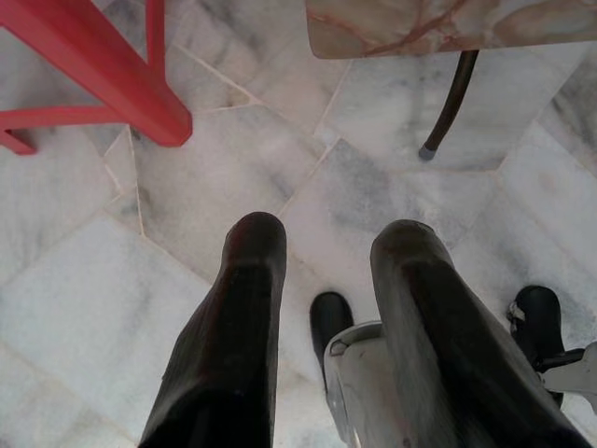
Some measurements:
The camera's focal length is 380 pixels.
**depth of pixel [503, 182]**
64.5 cm

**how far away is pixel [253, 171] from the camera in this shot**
66.6 cm

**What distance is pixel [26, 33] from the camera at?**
37.6 cm

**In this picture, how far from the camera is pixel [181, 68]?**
69.1 cm

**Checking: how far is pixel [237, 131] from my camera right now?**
67.4 cm

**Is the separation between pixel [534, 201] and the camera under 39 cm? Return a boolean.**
False

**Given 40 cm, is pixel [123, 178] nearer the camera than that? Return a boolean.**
False

